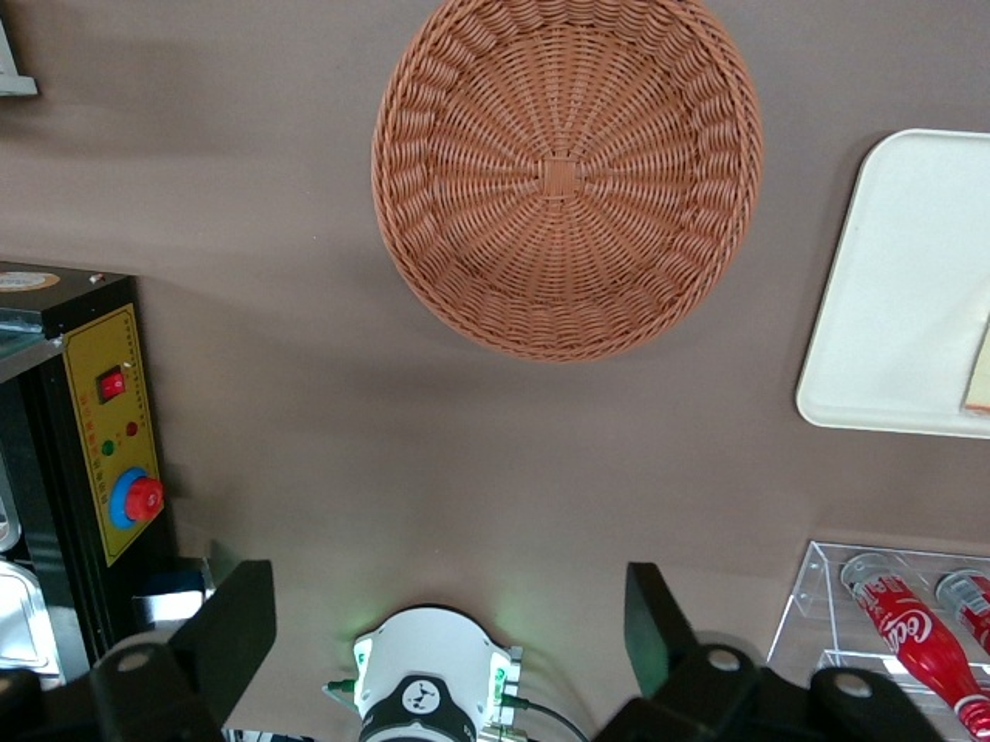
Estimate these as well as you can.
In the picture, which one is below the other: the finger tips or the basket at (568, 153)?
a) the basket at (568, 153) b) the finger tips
b) the finger tips
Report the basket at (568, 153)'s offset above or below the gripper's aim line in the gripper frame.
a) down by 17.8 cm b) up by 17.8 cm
b) up by 17.8 cm
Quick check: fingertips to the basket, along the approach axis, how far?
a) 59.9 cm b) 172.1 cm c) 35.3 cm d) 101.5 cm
c) 35.3 cm
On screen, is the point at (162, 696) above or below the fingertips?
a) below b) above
a) below
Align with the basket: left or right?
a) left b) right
b) right
